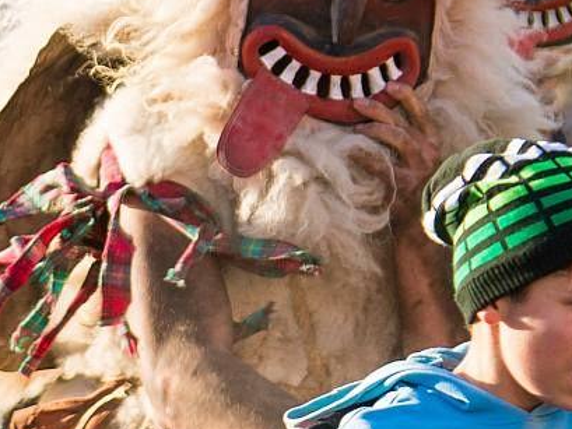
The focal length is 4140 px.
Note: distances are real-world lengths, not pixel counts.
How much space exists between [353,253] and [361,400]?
1652 millimetres

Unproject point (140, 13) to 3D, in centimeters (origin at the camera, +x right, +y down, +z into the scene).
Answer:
(-25, -34, 709)

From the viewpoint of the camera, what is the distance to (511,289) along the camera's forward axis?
16.4 ft

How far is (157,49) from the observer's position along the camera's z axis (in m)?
6.94

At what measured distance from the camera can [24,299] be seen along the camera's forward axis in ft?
24.1

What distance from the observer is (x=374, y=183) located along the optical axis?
22.3 ft

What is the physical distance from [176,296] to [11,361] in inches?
40.4

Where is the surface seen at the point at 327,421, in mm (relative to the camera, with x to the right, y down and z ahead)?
(50, 248, 4975)

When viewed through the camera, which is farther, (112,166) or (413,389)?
(112,166)

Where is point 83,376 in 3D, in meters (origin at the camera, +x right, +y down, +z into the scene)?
(-0.36, 0.29, 7.31)

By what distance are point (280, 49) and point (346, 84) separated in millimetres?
126

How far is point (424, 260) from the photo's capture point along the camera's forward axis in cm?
677

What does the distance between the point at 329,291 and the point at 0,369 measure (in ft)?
3.22

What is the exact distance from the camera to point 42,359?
23.9 feet

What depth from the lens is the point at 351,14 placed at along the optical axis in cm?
686

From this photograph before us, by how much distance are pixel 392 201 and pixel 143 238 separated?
46 cm

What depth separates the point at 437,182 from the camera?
534cm

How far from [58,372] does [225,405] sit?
3.56 feet

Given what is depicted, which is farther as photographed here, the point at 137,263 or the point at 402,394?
the point at 137,263

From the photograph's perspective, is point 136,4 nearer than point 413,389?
No

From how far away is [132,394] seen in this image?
22.9 ft
